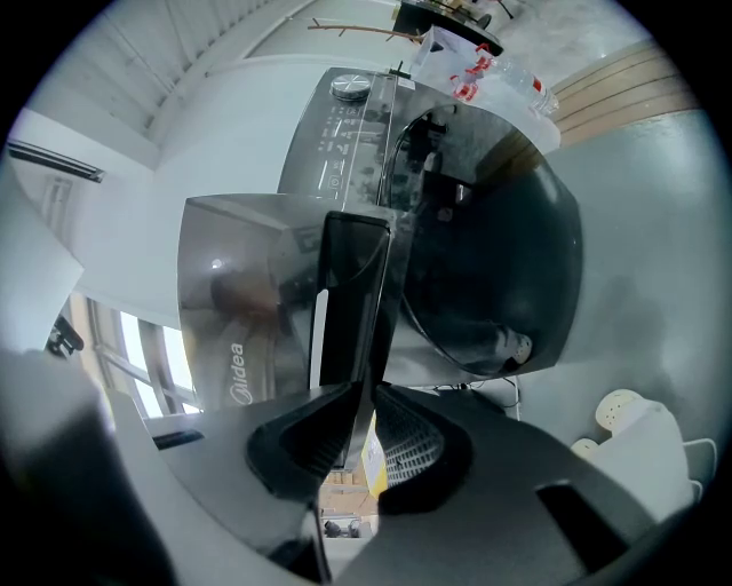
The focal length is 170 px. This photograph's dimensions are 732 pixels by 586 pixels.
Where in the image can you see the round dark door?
[492,253]

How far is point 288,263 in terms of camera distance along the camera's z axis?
9.8 cm
